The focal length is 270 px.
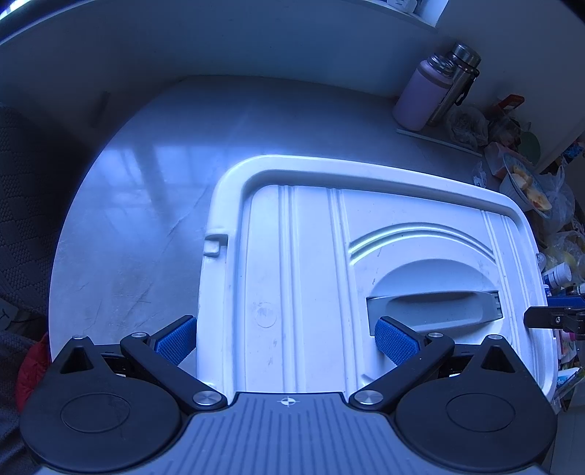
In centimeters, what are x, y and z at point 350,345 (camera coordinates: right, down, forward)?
(3.1, 4.8, 13.7)

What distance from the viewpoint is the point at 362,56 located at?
465 millimetres

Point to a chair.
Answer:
(22, 204)

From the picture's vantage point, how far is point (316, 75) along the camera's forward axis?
20.47 inches

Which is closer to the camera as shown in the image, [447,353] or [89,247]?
[447,353]

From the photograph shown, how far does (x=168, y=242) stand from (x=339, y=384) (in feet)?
0.932

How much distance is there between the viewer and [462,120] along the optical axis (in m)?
0.547

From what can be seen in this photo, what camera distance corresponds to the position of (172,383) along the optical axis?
2.52 inches

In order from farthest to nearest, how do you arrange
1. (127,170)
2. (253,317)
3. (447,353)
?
(127,170), (253,317), (447,353)

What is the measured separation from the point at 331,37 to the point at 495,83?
0.451m

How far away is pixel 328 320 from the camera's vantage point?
0.140 m

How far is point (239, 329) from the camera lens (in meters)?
0.128

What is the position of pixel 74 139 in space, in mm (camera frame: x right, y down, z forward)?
(-618, -327, 543)

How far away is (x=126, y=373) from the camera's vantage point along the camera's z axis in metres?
0.079

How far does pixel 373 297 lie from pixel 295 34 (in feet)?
1.767

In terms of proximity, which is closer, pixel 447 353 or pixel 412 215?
pixel 447 353

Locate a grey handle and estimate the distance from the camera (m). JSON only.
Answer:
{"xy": [434, 303], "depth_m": 0.159}

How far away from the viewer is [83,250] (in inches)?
11.46

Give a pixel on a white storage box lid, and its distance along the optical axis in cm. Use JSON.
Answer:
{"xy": [300, 255], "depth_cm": 15.3}

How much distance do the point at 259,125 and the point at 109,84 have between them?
404mm
